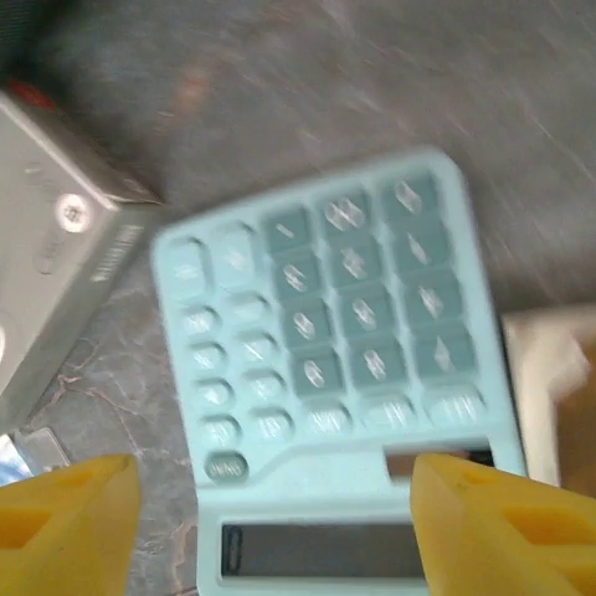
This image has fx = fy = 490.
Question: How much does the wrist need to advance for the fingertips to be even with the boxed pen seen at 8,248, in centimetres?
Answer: 11.3

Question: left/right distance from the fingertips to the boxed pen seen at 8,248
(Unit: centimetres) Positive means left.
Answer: 10.7

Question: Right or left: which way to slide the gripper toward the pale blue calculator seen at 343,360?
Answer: right

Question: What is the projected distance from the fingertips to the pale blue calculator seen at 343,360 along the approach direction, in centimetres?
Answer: 7.0

